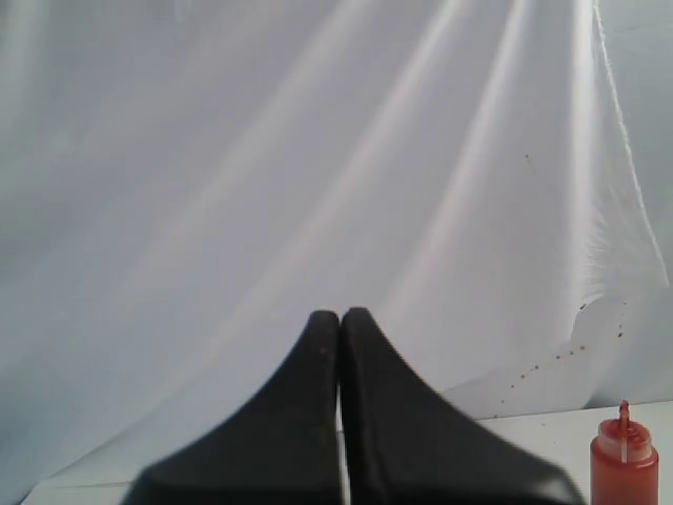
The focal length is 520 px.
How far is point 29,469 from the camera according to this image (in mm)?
893

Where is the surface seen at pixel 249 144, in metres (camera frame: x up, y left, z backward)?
(0.128, 0.129, -0.787)

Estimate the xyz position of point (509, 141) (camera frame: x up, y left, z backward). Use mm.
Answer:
(133, -266, -790)

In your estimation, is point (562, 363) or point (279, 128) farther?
point (562, 363)

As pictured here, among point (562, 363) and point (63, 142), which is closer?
point (63, 142)

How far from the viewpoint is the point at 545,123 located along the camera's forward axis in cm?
78.7

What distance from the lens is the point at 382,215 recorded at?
2.638 feet

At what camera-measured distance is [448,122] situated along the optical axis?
781 mm

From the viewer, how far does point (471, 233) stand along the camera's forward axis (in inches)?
31.82

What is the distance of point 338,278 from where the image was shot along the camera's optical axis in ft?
2.705

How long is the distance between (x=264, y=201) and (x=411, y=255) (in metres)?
0.245

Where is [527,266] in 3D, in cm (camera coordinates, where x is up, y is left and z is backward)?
(-5.9, -30.3, -81.7)

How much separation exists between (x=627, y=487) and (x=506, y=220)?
38.5 cm

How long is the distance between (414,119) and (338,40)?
0.526ft

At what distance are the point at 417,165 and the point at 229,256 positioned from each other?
0.328 m

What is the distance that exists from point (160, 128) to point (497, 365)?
0.648m

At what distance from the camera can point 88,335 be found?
2.789 feet

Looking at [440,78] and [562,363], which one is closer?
[440,78]

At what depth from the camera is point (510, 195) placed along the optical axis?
80.2cm

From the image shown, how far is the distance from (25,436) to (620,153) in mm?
1073

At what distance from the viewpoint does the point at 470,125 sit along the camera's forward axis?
0.784 metres
